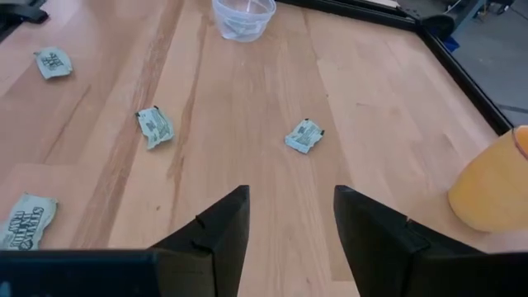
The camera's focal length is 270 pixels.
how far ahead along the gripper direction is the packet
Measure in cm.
21.3 centimetres
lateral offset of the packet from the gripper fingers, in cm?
3.7 centimetres to the right
